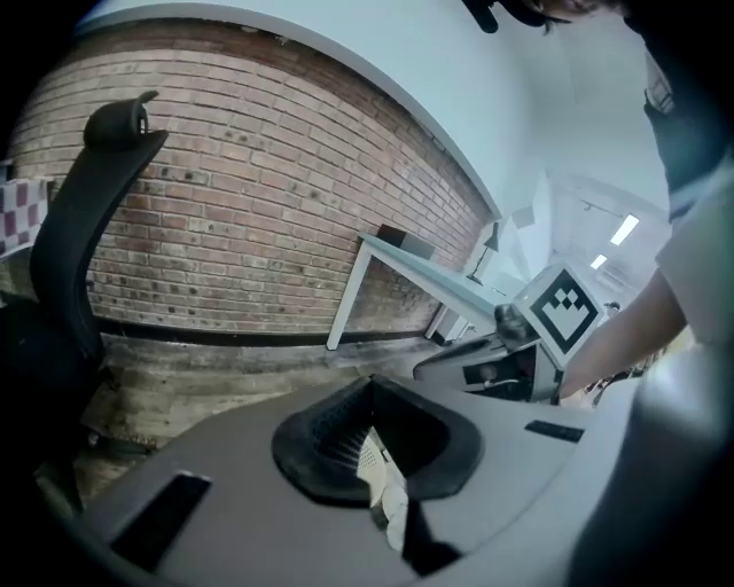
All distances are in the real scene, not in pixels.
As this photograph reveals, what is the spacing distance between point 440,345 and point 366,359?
3.146 feet

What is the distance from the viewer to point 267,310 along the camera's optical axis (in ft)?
2.682

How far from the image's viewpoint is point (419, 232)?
1084 millimetres

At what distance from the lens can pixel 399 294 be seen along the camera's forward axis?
1.268 metres

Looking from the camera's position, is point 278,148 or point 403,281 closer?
point 278,148

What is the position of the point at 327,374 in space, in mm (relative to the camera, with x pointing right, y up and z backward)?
(-230, -473, -906)

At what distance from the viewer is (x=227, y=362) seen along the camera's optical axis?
0.687m

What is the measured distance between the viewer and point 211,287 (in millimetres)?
621

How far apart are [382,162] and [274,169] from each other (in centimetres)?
50.4

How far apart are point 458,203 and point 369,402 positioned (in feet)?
4.697

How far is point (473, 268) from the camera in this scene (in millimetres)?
1544

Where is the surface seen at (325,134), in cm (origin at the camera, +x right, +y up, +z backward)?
(-17.9, 64.8, -56.7)

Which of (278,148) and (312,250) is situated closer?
(278,148)

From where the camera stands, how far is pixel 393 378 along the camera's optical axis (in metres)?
0.097

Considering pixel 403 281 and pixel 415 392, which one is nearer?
pixel 415 392

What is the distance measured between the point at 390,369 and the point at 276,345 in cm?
74.9

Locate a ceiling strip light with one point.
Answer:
(625, 228)

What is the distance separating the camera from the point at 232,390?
0.585m
